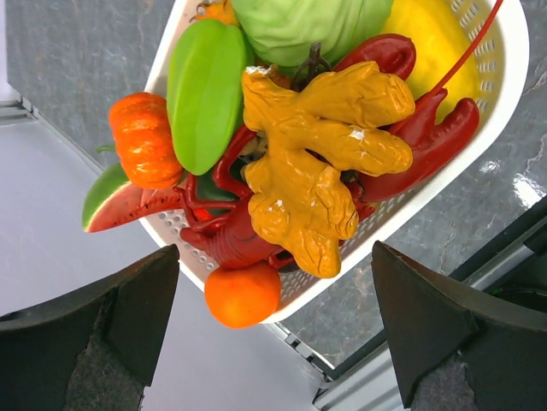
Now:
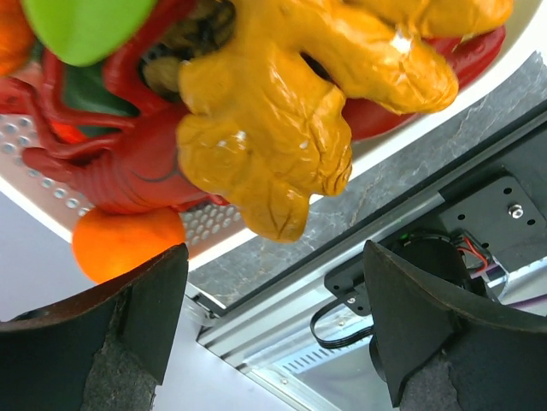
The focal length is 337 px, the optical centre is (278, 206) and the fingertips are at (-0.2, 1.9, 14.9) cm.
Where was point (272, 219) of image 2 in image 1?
[310, 257]
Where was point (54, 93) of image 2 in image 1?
[191, 191]
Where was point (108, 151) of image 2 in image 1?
[225, 225]
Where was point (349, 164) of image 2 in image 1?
[353, 214]
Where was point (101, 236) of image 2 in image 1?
[219, 284]
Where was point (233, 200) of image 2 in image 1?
[287, 247]
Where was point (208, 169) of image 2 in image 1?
[267, 226]
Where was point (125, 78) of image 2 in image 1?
[224, 178]
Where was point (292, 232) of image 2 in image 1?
[327, 267]
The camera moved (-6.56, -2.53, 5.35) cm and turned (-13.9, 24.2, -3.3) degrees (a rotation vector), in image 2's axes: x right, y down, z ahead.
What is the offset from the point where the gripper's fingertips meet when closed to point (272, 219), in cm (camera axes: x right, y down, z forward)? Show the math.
Match in image 1: (310, 257)
Lens distortion: small
With the camera's turn undone = (310, 257) rotated by (13.9, -24.2, 3.3) degrees = (162, 172)
Parallax in x = 162 - 272 = -110 px
Pixels from centre = 162 - 278 = -116 px
Depth = (focal length × move right - pixels from centre × move ahead) / parallax = (337 × (-6.56) - (-116) × 5.35) / (-110) = (-2210.72 - (-620.6)) / (-110) = -1590.12 / (-110) = 14.5 cm
Right of the camera = (x - centre x) × depth / focal length = (272 - 278) × 14.5 / 337 = -0.3 cm
Down from the camera = (y - centre y) × depth / focal length = (219 - 206) × 14.5 / 337 = 0.6 cm
Offset = (right, down, depth) - fingertips = (-0.3, 0.6, 14.5) - (-0.2, 1.9, 14.9) = (-0.1, -1.3, -0.4) cm
Between the fingers? maybe
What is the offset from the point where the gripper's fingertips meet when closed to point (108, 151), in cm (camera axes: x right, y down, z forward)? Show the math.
Match in image 1: (225, 225)
Lens distortion: small
With the camera's turn undone = (225, 225) rotated by (13.9, -24.2, 3.3) degrees = (56, 129)
Parallax in x = 56 - 108 = -52 px
Pixels from centre = 56 - 278 = -222 px
Depth = (focal length × move right - pixels from centre × move ahead) / parallax = (337 × (-6.56) - (-222) × 5.35) / (-52) = (-2210.72 - (-1187.7)) / (-52) = -1023.02 / (-52) = 19.7 cm
Right of the camera ≈ -10.1 cm
Down from the camera ≈ -3.3 cm
Offset = (right, down, depth) - fingertips = (-10.1, -3.3, 19.7) - (-0.2, 1.9, 14.9) = (-9.9, -5.2, 4.8) cm
Between the fingers? no
